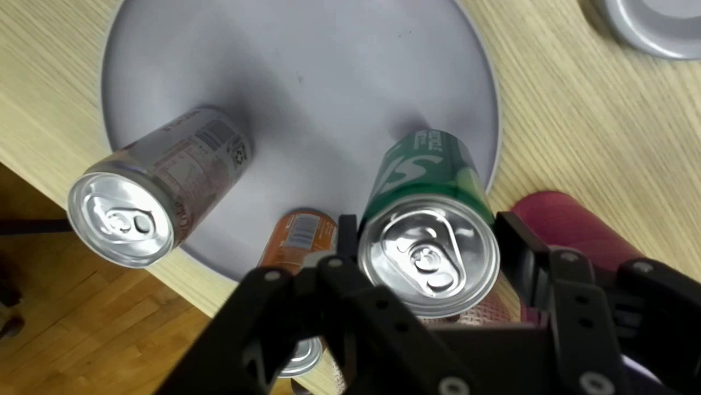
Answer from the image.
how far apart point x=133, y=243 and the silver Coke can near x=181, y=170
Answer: The direct distance between point x=133, y=243 and the silver Coke can near x=181, y=170 works out to 4.3 centimetres.
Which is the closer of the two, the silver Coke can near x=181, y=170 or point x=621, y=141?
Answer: In the comparison between the silver Coke can near x=181, y=170 and point x=621, y=141, the closer to the camera is the silver Coke can near x=181, y=170.
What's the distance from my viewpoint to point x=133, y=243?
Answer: The range from the camera to point x=133, y=243 is 19.9 centimetres.
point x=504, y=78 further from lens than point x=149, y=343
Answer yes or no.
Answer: No
